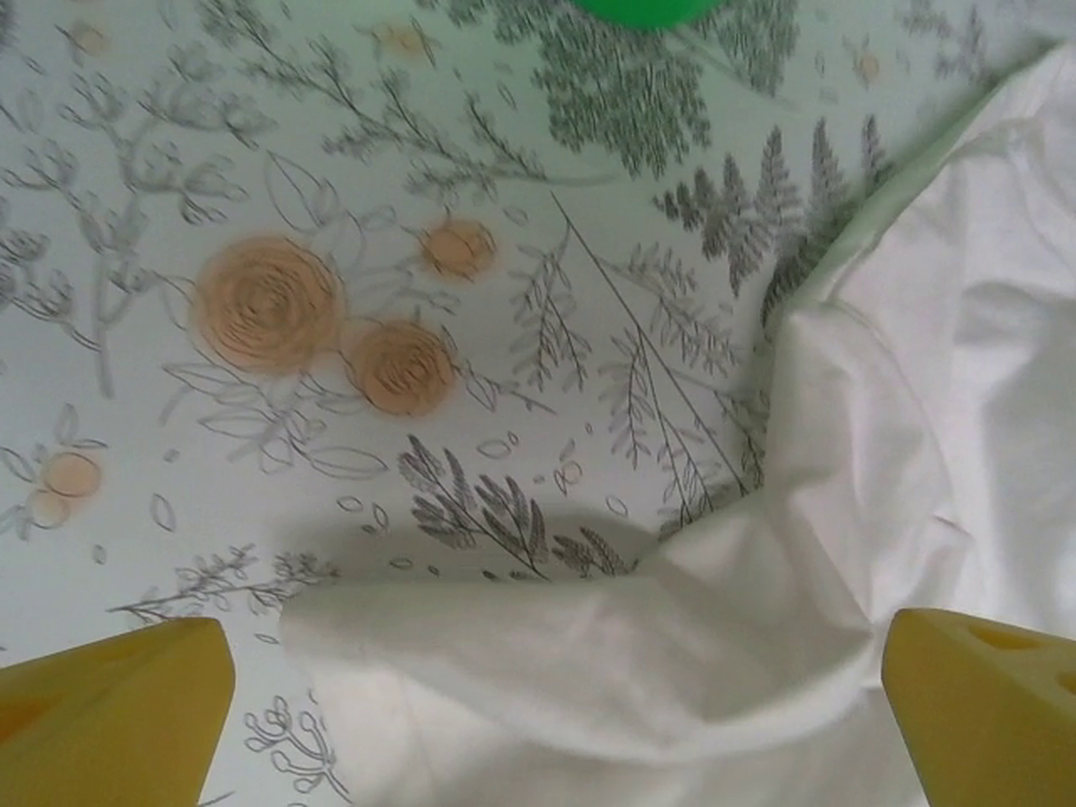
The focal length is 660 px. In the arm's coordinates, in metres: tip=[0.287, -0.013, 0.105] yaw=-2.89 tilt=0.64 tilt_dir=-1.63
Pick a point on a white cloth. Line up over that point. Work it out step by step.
White cloth: pixel (708, 680)
Going straight down, the gripper lands at: (486, 583)
Gap right in the picture: about 0.058 m
Gap up in the picture: about -0.025 m
Picture right, in the arm's axes = (cos(yaw), sin(yaw)) = (cos(-2.89), sin(-2.89)) = (-0.969, -0.249)
Picture up, in the arm's axes = (-sin(yaw), cos(yaw)) = (0.249, -0.969)
Move = gap right * picture right + gap up * picture up = 0.058 * (-0.969, -0.249) + (-0.025) * (0.249, -0.969) = (-0.062, 0.010) m
Goal = tip + move = (0.287, -0.013) + (-0.062, 0.010) = (0.225, -0.003) m
Distance to move = sqrt((-0.062)^2 + 0.010^2) = 0.063 m
Lined up before the move (within 0.02 m)? 0.063 >= 0.02, so no
